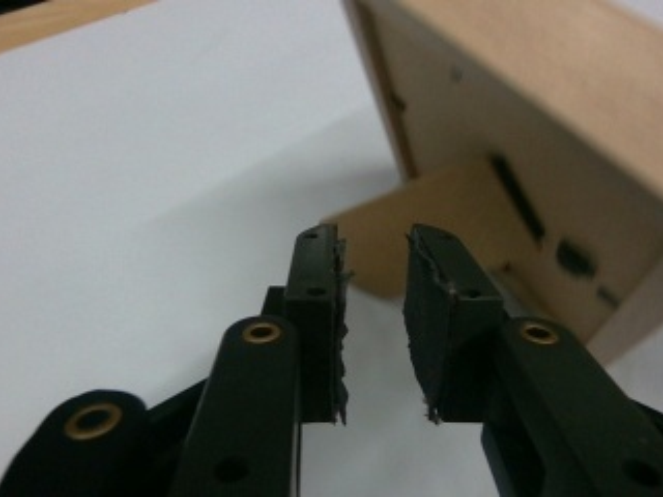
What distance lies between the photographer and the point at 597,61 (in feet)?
0.268

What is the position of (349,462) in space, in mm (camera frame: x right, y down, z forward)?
(6, 70, 147)

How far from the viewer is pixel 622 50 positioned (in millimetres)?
81

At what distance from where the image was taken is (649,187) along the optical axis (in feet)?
0.229

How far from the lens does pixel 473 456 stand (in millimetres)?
149

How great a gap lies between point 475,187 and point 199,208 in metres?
0.135

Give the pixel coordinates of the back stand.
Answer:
(429,222)

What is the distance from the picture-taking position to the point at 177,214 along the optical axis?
8.18 inches

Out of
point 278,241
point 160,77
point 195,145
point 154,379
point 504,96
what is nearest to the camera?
point 504,96

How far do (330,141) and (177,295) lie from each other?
0.372ft

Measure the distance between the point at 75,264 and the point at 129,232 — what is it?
0.082 ft

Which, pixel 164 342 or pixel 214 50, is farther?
pixel 214 50

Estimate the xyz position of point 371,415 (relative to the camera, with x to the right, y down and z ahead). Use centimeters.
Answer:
(1.4, 5.8, 15.7)

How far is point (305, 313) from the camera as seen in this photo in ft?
0.205

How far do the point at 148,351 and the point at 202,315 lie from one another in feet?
0.076

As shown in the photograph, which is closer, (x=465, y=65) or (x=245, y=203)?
(x=465, y=65)

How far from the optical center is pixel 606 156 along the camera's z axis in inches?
2.75

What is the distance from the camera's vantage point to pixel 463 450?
150mm
